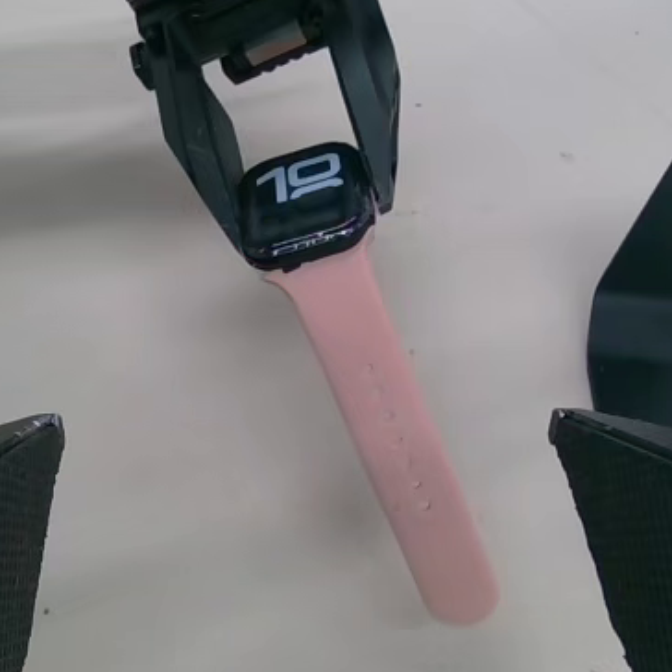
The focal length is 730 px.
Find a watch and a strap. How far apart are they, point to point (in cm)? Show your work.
Watch: at (305, 204), depth ≈ 18.1 cm
Strap: at (390, 449), depth ≈ 17.8 cm
Difference in the image plane ≈ 6.4 cm
Depth difference = 18.1 - 17.8 = 0.3 cm
Straight-line distance = √(difference in the image plane² + depth difference²) = √(6.4² + 0.3²) = 6.4 cm
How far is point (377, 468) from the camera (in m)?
0.18
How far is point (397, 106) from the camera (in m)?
0.18
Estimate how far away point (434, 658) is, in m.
0.20
